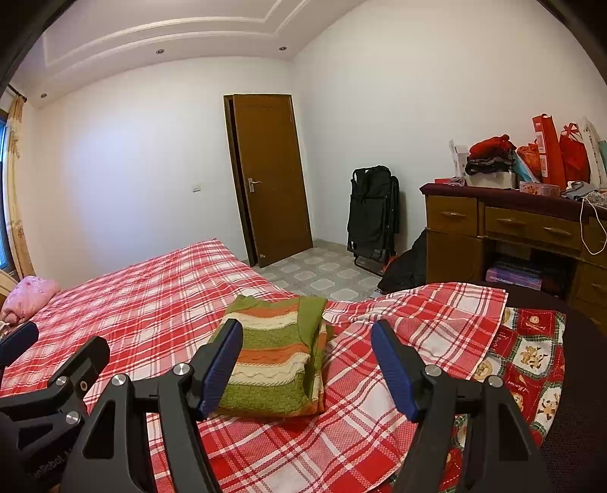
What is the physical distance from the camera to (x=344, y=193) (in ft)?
7.581

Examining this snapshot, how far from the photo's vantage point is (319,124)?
225.5cm

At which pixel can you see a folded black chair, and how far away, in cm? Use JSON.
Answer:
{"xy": [372, 216], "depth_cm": 185.2}

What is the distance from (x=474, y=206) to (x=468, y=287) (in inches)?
23.16

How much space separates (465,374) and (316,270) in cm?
205.3

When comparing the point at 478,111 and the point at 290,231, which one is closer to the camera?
the point at 478,111

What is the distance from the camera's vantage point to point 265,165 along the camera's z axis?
2404 mm

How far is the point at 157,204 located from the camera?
1.942 meters

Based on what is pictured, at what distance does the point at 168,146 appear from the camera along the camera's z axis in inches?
73.43

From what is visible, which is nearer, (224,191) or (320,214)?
(224,191)

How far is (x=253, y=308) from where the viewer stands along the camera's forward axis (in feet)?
1.544

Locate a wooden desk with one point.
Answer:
(511, 227)

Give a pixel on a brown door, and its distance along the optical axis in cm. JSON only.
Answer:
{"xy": [273, 178], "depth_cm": 249.2}

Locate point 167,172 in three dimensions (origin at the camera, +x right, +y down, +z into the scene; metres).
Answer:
(-1.398, -0.897, 1.926)

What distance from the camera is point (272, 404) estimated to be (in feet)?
0.829

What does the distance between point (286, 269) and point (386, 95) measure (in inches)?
75.52

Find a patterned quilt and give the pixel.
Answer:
[531,357]

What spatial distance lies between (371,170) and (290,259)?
54.58 inches

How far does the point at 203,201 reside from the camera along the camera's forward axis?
7.291 feet

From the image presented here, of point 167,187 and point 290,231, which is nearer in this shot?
point 167,187

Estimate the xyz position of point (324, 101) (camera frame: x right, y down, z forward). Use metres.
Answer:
(0.200, -1.691, 2.036)
